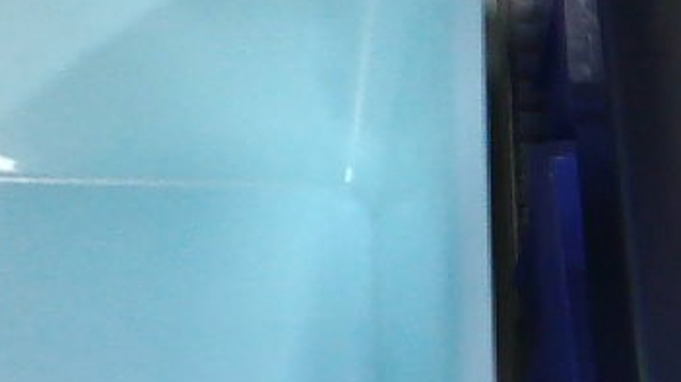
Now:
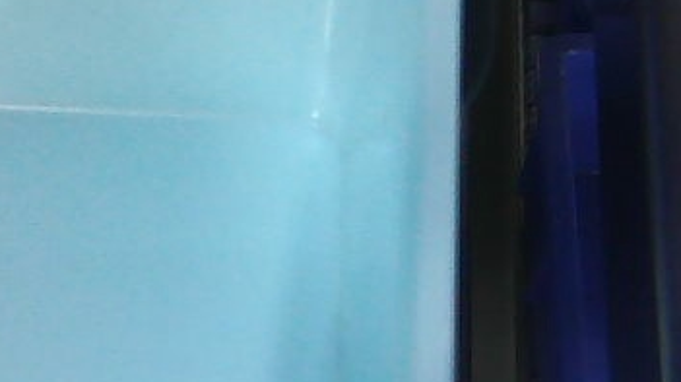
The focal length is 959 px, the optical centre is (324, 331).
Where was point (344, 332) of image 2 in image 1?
out of view
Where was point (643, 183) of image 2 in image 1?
[624, 265]
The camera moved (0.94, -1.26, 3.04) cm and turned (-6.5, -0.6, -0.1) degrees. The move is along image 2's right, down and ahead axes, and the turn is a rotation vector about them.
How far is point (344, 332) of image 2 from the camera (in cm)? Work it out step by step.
In image 1: out of view, so can't triangulate
Depth by eye ≈ 22.5 cm
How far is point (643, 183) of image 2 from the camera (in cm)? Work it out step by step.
In image 1: (624, 265)
Lens distortion: small
Corrected for the turn = (624, 265) rotated by (6.5, 0.6, 0.1) degrees = (640, 154)
Parallax in y = 154 - 183 = -29 px
Pixels from centre = 154 - 331 = -177 px
Depth = (focal length · move down - pixels from centre · move ahead) / parallax = (959 · (-1.26) - (-177) · 3.04) / (-29) = (-1208.34 - (-538.08)) / (-29) = -670.26 / (-29) = 23.1 cm
